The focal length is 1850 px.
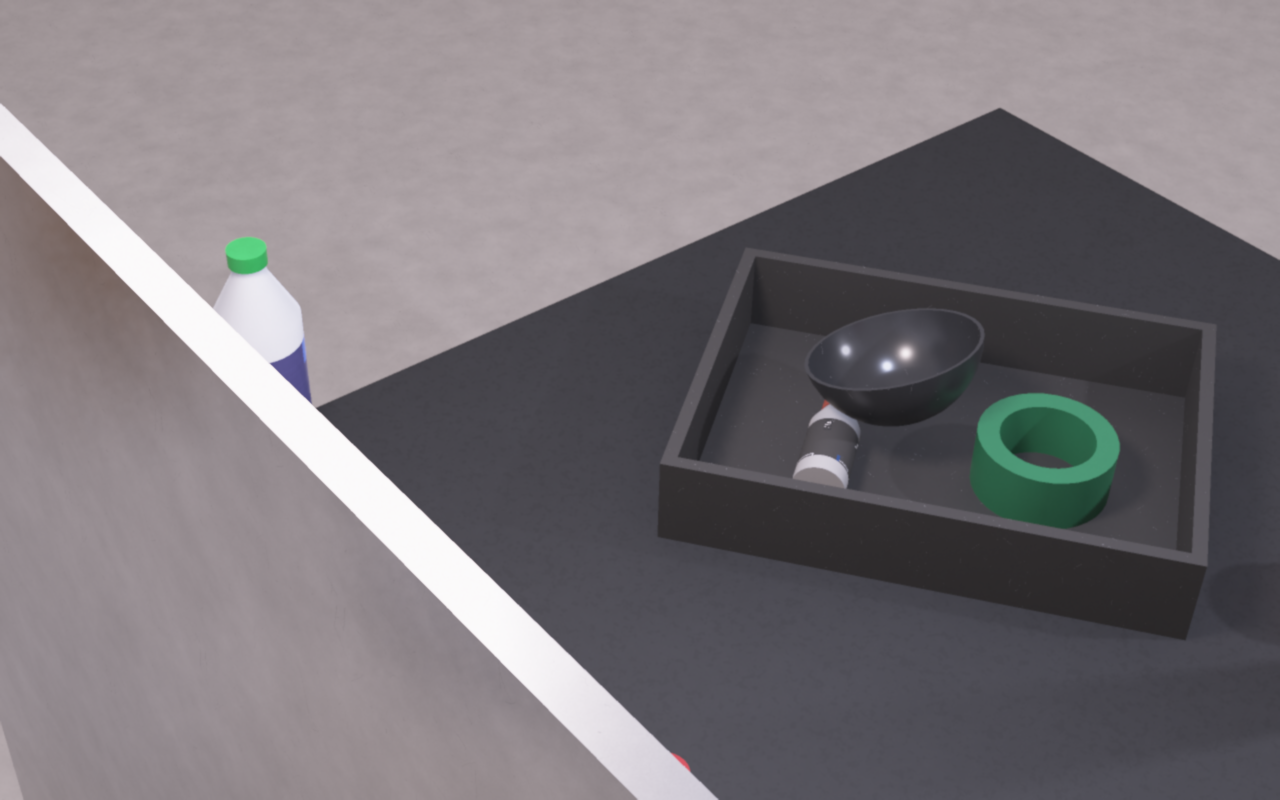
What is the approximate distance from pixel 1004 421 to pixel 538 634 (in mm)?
898

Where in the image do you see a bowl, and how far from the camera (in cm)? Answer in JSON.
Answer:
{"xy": [895, 362], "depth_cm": 153.0}

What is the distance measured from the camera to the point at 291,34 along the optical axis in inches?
153.28

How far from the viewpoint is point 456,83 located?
12.284 feet

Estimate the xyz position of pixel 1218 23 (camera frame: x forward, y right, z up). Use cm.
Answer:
(401.2, 125.6, 81.7)

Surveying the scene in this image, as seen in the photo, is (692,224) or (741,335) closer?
(741,335)

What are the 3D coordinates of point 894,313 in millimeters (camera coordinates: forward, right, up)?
(1529, 211, 72)

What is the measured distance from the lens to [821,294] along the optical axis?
63.23 inches

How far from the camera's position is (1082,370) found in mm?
1584

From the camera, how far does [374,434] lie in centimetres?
152.0

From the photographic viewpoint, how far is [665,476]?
1390 millimetres

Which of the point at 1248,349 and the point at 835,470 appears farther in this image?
the point at 1248,349

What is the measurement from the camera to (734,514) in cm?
139.5

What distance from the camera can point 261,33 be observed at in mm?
3894

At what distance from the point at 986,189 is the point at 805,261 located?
0.323 meters

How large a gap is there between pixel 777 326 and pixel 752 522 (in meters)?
0.293

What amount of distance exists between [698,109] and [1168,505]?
233.2 centimetres

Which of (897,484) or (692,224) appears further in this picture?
(692,224)
